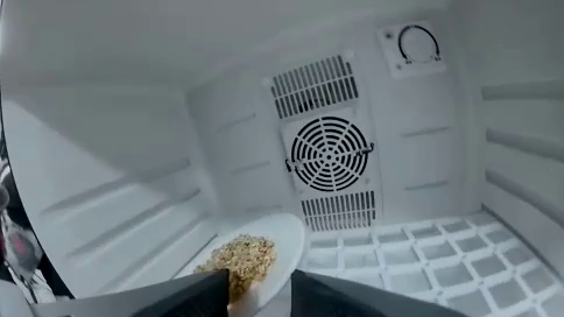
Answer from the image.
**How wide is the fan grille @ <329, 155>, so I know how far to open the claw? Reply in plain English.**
Measured across, the fan grille @ <329, 155> comes to 8.1 cm.

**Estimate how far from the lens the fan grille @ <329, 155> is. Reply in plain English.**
The fan grille @ <329, 155> appears at a camera distance of 17.5 cm.

